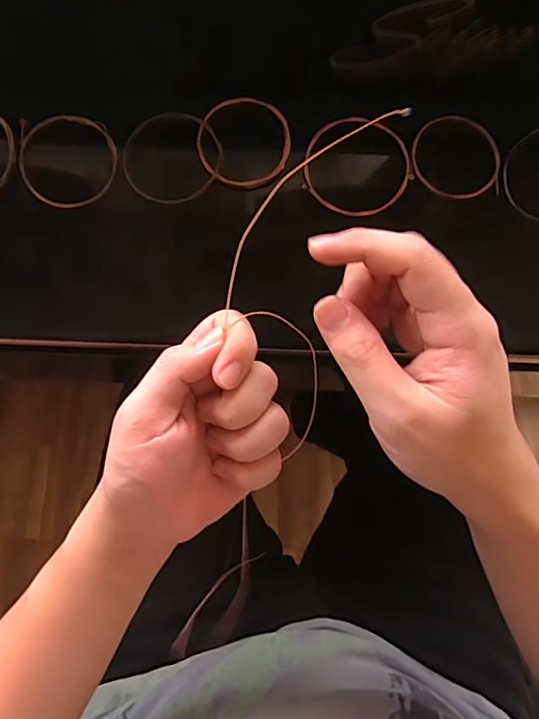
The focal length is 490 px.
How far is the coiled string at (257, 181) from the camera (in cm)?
34.7
